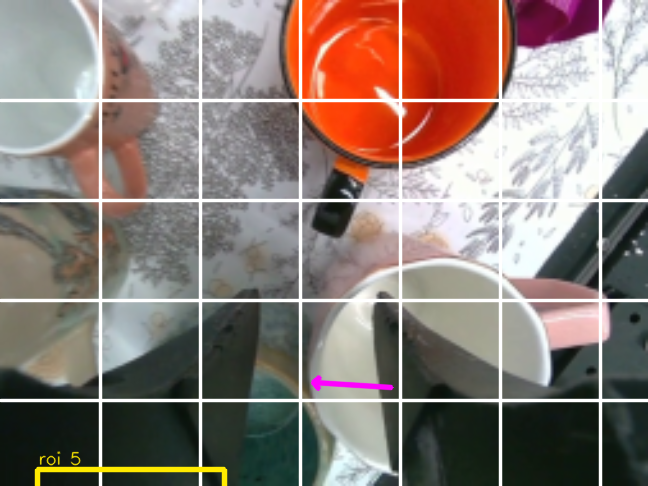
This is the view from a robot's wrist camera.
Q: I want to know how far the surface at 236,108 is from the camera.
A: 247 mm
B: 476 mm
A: A: 247 mm
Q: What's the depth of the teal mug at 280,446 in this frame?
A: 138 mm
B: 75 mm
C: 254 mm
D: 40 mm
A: C: 254 mm
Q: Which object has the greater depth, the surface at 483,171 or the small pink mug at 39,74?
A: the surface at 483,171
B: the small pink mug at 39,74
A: A: the surface at 483,171
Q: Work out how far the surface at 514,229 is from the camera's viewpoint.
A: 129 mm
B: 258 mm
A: B: 258 mm
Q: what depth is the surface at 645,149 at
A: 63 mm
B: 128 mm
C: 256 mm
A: C: 256 mm
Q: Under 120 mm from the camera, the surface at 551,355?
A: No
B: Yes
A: A: No
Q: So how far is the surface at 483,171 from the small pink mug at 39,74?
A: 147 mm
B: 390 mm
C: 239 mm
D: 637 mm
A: C: 239 mm
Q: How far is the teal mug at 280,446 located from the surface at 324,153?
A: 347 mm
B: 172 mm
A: B: 172 mm
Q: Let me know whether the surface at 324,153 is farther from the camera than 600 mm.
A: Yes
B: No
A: B: No
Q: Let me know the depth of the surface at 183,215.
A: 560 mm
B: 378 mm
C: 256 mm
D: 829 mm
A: C: 256 mm
